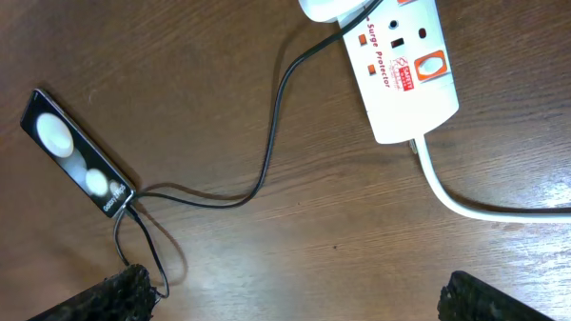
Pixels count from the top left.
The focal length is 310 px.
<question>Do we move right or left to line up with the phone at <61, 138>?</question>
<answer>left</answer>
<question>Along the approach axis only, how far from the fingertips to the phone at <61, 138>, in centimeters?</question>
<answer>approx. 28.3 centimeters</answer>
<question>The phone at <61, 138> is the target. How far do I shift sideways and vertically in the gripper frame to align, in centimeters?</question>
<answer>29.5 centimeters left, 4.9 centimeters down</answer>
